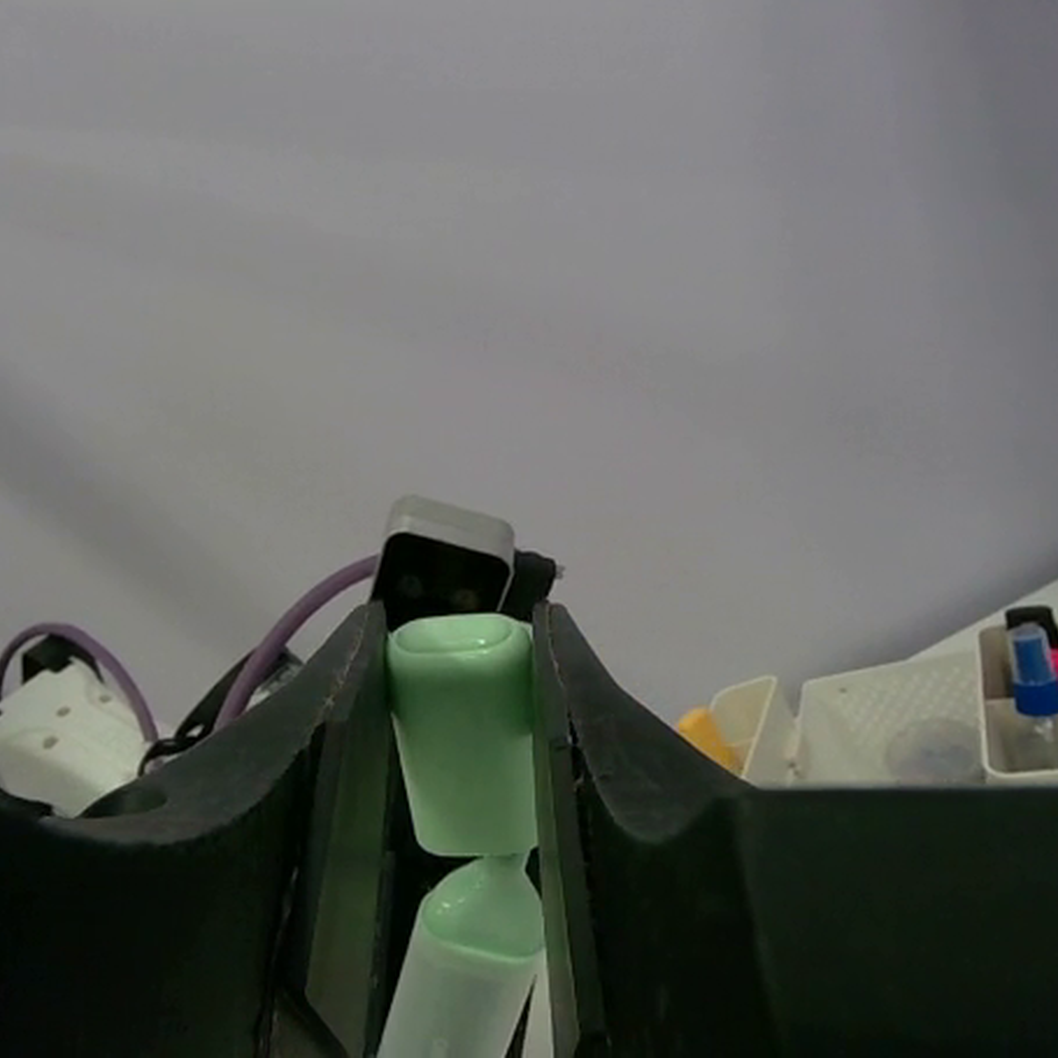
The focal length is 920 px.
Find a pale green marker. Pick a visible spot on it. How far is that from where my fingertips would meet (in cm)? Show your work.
Where the fingertips would meet: at (465, 625), depth ≈ 14.9 cm
Pale green marker: at (459, 668), depth ≈ 13.4 cm
Forward = object depth − fingertip depth = 13.4 − 14.9 = -1.5 cm
Right of the fingertips ≈ 0.0 cm
Down from the fingertips ≈ 0.4 cm
Straight-line distance = √(forward² + right² + down²) = √((-1.5)² + 0.0² + 0.4²) = 1.6 cm
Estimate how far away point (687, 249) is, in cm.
69.5
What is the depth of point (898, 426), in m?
0.734
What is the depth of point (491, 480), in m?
0.737
